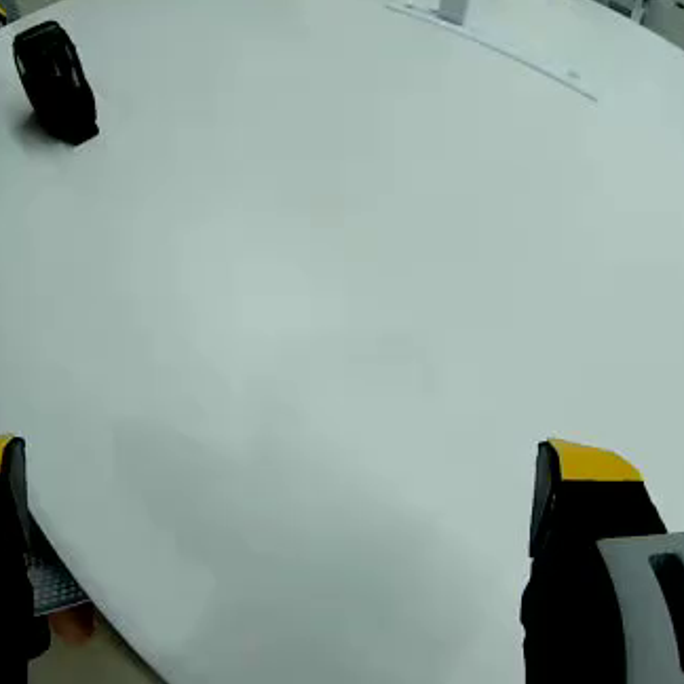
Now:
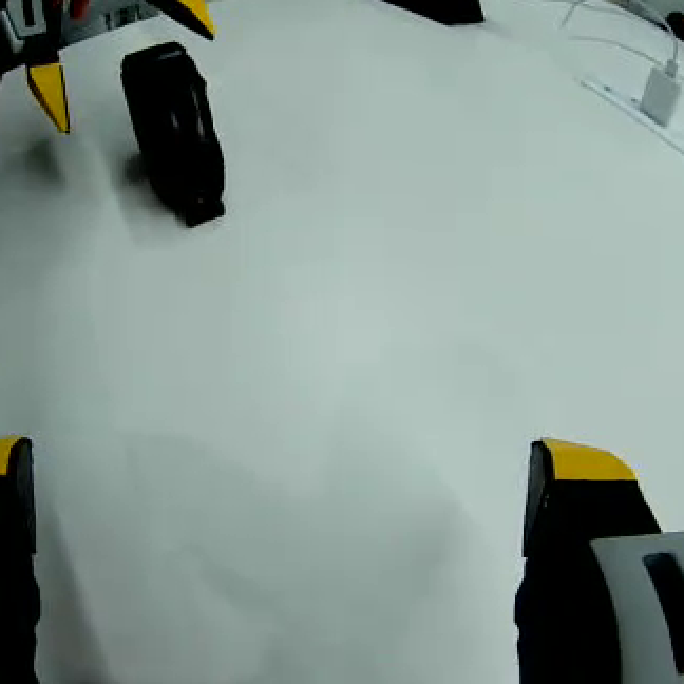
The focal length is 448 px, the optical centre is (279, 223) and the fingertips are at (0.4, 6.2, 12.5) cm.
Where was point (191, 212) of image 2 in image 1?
[72, 134]
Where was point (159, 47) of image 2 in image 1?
[38, 25]
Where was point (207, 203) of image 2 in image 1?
[84, 125]
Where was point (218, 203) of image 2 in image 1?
[93, 125]
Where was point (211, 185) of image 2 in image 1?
[85, 114]
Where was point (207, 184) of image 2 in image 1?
[85, 114]
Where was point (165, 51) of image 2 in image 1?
[43, 27]
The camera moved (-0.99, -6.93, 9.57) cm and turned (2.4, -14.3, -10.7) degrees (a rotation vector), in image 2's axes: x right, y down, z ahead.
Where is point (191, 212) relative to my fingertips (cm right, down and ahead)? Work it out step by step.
In image 1: (72, 134)
Lens distortion: too large to triangulate
Depth by eye: about 25.7 cm
Right of the camera: about -5.2 cm
Down from the camera: about -0.7 cm
From the fingertips = (right, down, depth) - fingertips = (-5.2, -0.7, 25.7) - (0.4, 6.2, 12.5) = (-5.6, -6.9, 13.2) cm
Between the fingers? no
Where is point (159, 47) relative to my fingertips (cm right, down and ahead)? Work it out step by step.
In image 1: (38, 25)
Lens distortion: too large to triangulate
Depth by eye: about 26.2 cm
Right of the camera: about -7.6 cm
Down from the camera: about -11.2 cm
From the fingertips = (right, down, depth) - fingertips = (-7.6, -11.2, 26.2) - (0.4, 6.2, 12.5) = (-8.0, -17.4, 13.7) cm
Between the fingers? no
